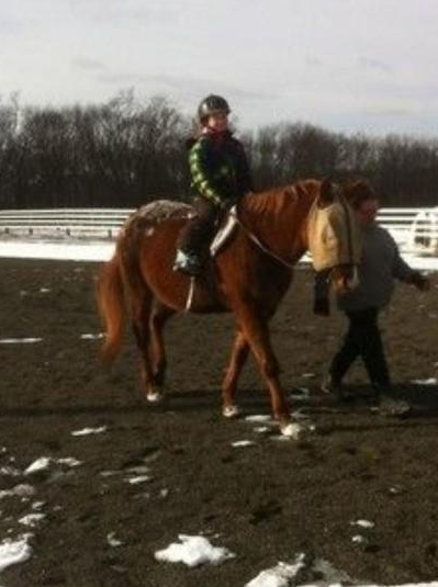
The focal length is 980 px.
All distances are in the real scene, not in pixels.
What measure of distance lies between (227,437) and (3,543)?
2.29 metres

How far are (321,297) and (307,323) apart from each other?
6.40m

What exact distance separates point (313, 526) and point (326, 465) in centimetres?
107

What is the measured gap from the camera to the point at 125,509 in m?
5.52

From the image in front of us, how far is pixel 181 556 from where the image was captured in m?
4.79

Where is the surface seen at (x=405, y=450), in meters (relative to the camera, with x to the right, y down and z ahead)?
(1.25, 1.05, 6.52)

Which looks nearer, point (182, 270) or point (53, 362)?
point (182, 270)

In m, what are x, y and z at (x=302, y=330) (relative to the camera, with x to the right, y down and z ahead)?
(1.08, 0.48, 12.71)

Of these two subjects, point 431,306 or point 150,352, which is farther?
point 431,306

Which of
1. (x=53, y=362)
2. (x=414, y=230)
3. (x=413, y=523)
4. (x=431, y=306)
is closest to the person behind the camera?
(x=413, y=523)

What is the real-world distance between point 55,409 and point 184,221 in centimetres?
189

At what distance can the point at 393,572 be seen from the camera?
4.49 m

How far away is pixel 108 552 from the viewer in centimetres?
491

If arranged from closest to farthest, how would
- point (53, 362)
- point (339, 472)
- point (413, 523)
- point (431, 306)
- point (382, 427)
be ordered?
point (413, 523) → point (339, 472) → point (382, 427) → point (53, 362) → point (431, 306)

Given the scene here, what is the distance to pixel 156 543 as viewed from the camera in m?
4.98

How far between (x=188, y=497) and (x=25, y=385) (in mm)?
3947

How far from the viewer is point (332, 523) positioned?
516cm

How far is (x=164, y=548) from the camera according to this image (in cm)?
492

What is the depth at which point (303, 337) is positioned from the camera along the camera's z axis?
12072mm

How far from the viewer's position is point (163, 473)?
617 cm

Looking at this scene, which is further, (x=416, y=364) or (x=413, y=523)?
(x=416, y=364)

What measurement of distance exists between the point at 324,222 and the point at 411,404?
1966 millimetres

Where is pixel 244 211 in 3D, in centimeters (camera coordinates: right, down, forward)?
(19, -61, 735)
